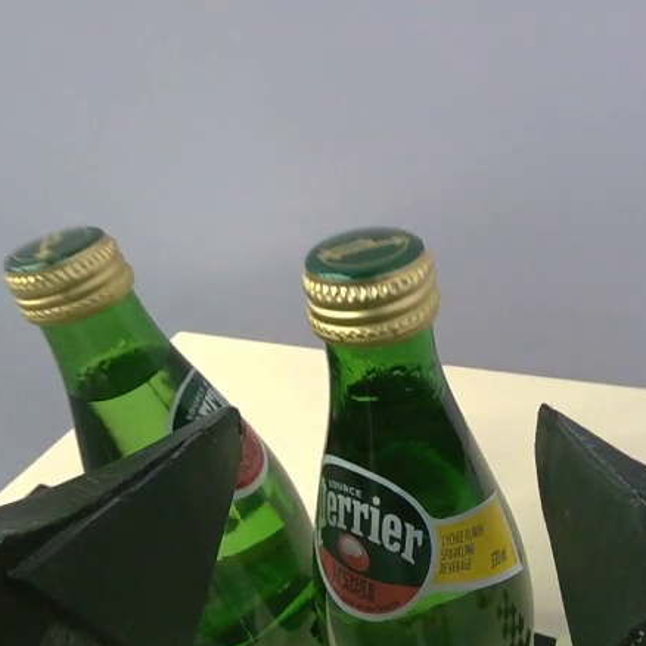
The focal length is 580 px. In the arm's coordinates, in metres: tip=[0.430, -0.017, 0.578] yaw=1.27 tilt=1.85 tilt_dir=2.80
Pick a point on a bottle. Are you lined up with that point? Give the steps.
Bottle: at (421, 578)
Spot straight below the gripper: (384, 422)
Gap right in the image ~ 0.006 m
Gap up in the image ~ -0.029 m
Image right, in the arm's axes = (cos(yaw), sin(yaw)) = (cos(1.27), sin(1.27)) = (0.296, 0.955)
Image up, in the arm's axes = (-sin(yaw), cos(yaw)) = (-0.955, 0.296)
Move = gap right * image right + gap up * image up = 0.006 * (0.296, 0.955) + (-0.029) * (-0.955, 0.296) = (0.029, -0.003) m
Goal = tip + move = (0.430, -0.017) + (0.029, -0.003) = (0.459, -0.020) m
Length of the move = sqrt(0.029**2 + (-0.003)**2) = 0.029 m
Lined up (within 0.02 m)? 0.029 >= 0.02, so no
